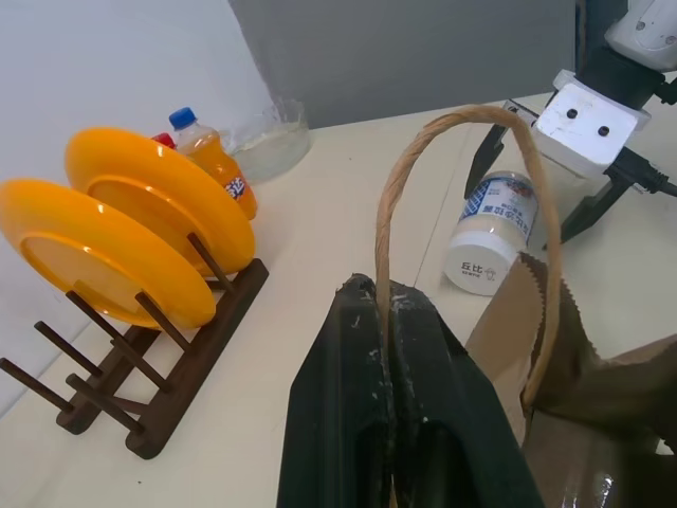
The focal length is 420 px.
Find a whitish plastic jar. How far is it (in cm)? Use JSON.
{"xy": [492, 232], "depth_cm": 30.7}
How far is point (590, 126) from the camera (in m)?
0.24
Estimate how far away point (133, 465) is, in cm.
34.3
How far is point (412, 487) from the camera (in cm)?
6.0
